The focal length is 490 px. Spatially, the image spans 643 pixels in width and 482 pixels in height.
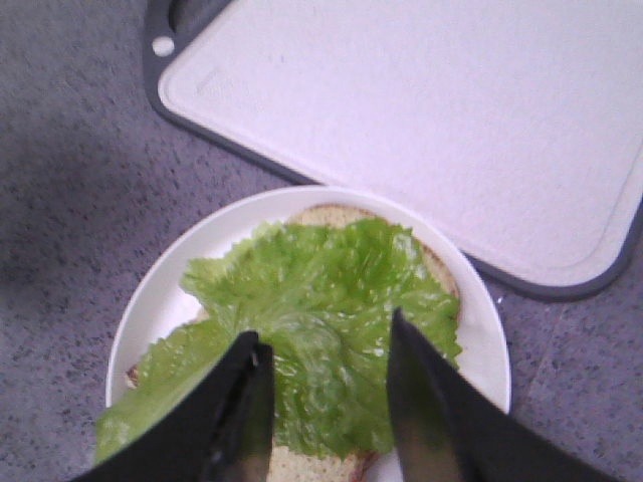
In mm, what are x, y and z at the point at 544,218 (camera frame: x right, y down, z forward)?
(123, -6, 272)

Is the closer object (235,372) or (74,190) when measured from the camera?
(235,372)

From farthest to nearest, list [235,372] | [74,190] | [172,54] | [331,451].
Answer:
[172,54]
[74,190]
[331,451]
[235,372]

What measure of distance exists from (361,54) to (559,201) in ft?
0.543

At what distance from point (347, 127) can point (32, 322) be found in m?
0.215

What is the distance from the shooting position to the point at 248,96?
0.338m

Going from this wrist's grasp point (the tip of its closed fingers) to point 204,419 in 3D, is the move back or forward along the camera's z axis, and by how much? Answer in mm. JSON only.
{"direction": "back", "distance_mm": 39}

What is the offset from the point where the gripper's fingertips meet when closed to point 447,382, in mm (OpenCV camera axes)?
(19, -6, -31)

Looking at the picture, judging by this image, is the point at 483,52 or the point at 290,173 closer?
the point at 290,173

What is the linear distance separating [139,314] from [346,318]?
10.9cm

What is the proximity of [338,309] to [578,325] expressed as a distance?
4.89 inches

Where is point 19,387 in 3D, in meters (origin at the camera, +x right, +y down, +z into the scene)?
(-0.153, 0.081, 0.255)

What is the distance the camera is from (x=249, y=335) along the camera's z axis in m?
0.109

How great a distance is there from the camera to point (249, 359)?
0.096 m

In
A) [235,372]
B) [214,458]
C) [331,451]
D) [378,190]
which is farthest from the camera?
[378,190]

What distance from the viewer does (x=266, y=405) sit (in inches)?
4.05

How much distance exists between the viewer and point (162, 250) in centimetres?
29.0

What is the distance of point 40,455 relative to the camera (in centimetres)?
23.7

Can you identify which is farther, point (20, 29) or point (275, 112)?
point (20, 29)

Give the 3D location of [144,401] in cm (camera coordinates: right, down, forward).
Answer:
(-7.2, 7.1, 20.5)

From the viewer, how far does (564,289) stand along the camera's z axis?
9.83 inches

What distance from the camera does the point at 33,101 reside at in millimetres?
361

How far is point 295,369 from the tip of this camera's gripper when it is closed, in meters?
0.088

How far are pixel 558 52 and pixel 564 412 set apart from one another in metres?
0.232

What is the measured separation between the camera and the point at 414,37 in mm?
352

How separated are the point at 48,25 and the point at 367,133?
0.935 ft

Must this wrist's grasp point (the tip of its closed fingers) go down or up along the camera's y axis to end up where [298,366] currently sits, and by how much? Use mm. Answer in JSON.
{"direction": "down", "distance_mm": 23}
